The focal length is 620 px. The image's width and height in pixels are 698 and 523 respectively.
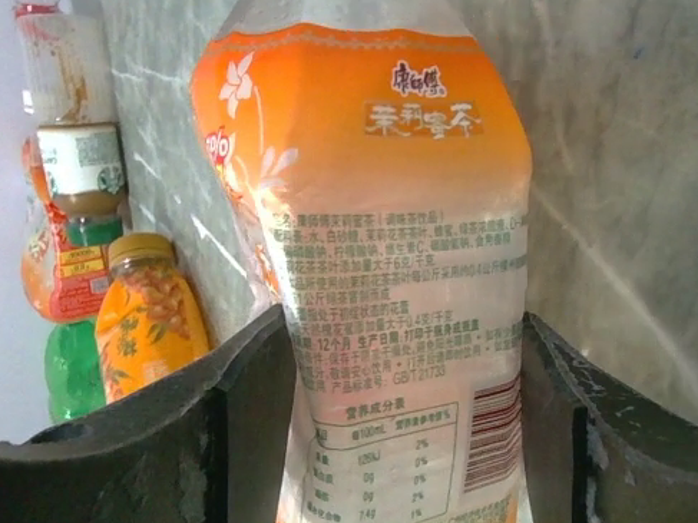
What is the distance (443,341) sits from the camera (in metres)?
0.125

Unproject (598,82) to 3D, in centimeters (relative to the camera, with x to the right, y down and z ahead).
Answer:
(6.1, -4.4, 14.5)

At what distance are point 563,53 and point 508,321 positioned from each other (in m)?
0.073

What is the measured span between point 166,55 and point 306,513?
330 mm

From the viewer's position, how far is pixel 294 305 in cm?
11.9

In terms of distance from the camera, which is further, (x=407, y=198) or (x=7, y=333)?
(x=7, y=333)

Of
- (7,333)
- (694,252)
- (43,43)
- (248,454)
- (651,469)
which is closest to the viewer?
(651,469)

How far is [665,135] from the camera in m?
0.132

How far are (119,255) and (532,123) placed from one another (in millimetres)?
336

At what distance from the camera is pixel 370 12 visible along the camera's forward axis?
12.4 cm

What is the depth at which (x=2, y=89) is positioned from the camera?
57.7 cm

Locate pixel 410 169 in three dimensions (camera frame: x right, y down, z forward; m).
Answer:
(0.012, -0.017, 0.116)

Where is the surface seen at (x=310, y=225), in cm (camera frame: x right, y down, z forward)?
(-0.7, -0.7, 11.4)

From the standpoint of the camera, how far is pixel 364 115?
0.116 metres

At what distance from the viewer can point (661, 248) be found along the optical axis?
0.139 m

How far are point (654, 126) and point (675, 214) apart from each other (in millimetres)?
21

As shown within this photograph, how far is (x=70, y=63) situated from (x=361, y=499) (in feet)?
1.470

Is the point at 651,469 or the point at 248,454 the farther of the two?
the point at 248,454

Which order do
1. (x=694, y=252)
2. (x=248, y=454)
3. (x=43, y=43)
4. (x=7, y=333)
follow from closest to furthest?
(x=248, y=454) → (x=694, y=252) → (x=43, y=43) → (x=7, y=333)

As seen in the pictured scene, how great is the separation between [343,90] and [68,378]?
2.231 ft

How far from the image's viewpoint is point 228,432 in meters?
0.096

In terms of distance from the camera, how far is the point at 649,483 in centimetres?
5.5
